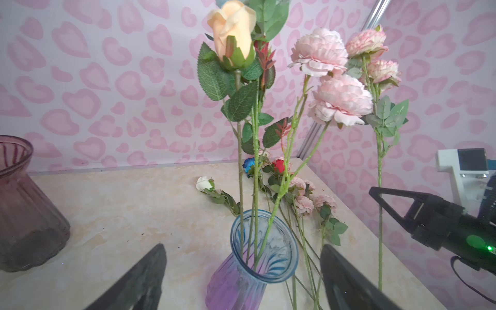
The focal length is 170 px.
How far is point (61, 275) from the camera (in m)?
0.324
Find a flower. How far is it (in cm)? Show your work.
Location: (319, 51)
Endpoints: (294, 47), (347, 57)
Size in pixels = √((347 - 294)² + (57 - 47)²) = 54 px
Actual size ≈ 6.8 cm
Distance = focal length × actual size / size in pixels = 170 × 6.8 / 54 = 21.4 cm
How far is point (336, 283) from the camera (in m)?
0.079
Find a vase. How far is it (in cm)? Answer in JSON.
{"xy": [236, 285], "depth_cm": 27.4}
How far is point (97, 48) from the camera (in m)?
0.404
